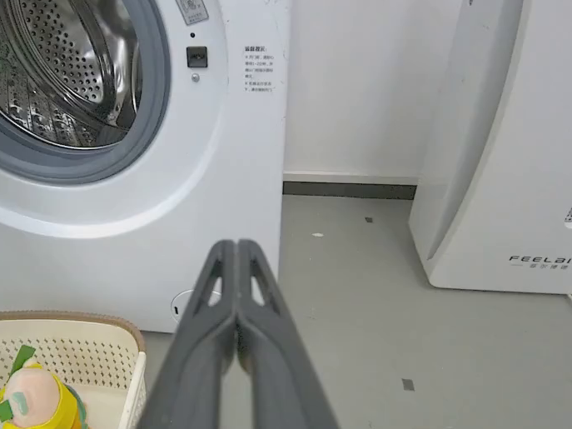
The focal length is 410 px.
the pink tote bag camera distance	No pink tote bag visible
camera-to-plush toy distance	0.429 meters
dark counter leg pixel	No dark counter leg in view
